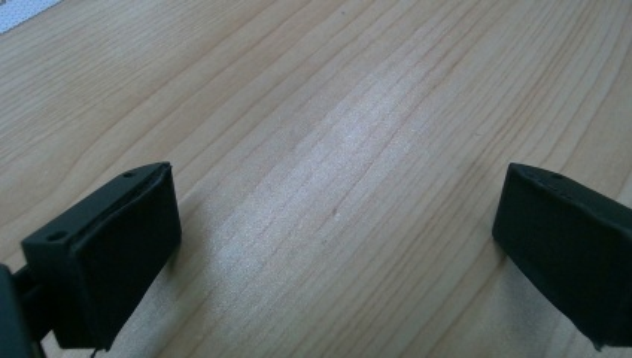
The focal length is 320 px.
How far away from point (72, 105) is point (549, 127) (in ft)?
0.56

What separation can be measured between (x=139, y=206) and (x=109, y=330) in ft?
0.08

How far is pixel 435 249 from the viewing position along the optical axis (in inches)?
3.82

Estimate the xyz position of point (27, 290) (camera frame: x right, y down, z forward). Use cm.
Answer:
(-5.0, 1.9, 5.5)

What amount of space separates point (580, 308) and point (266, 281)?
73mm

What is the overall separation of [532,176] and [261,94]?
0.286ft

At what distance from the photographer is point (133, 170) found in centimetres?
7.9

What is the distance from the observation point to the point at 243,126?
0.367ft

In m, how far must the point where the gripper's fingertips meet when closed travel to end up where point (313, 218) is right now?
0.02

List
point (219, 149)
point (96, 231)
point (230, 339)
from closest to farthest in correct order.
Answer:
point (96, 231), point (230, 339), point (219, 149)

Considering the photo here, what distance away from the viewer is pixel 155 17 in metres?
0.13

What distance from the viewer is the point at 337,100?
11.6 centimetres

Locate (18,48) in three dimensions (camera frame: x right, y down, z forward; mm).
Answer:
(-114, -50, 123)

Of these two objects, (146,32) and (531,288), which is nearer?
(531,288)

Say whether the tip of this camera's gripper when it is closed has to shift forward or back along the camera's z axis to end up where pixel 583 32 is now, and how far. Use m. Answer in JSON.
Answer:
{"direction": "forward", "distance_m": 0.020}

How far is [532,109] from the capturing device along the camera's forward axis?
11.7 centimetres

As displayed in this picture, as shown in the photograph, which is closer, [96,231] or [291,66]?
[96,231]

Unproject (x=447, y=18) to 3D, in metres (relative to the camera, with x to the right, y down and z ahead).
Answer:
(0.055, -0.067, 0.133)

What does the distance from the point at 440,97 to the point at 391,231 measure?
55 millimetres

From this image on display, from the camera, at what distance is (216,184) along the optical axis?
0.340 feet

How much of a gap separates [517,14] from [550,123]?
0.05 meters

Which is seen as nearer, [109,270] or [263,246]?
[109,270]

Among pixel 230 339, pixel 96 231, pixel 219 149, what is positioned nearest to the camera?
pixel 96 231

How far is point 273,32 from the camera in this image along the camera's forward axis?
0.421ft

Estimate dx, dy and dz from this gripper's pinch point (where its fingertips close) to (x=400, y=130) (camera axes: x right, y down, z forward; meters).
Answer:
(0.019, -0.019, 0.001)

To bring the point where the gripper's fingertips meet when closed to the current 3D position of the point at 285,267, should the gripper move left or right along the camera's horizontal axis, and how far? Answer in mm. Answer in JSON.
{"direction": "left", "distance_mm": 19}

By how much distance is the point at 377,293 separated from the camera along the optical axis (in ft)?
0.30
